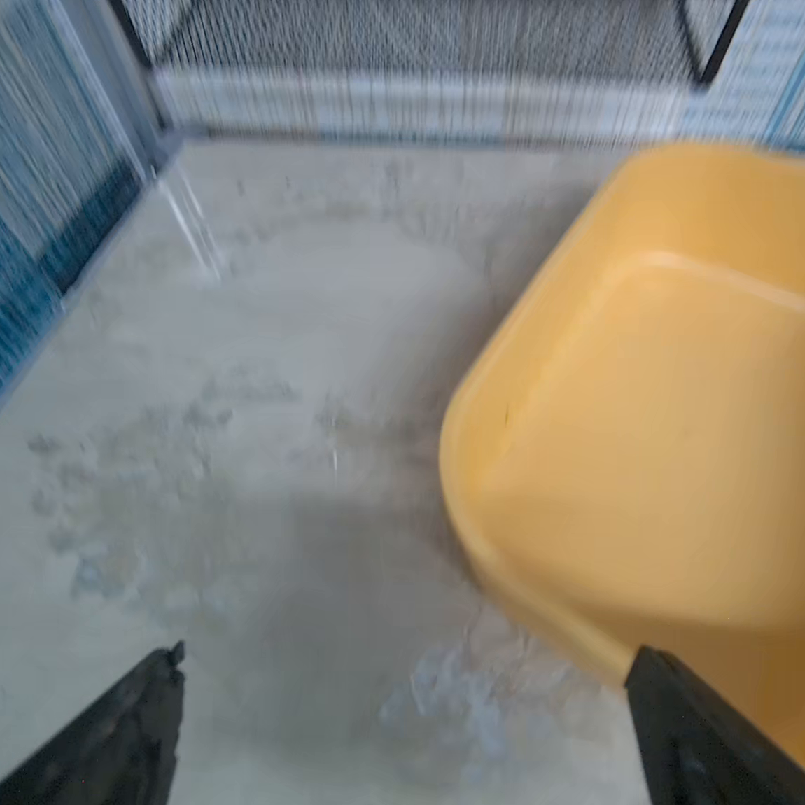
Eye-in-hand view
1. what is distance of the yellow box at x=746, y=435 to the camera
The camera is 0.22 m from the yellow box at x=746, y=435.
2. Does the end effector need a leftward or rightward shift to align with the yellow box at x=746, y=435?
Right, I think.
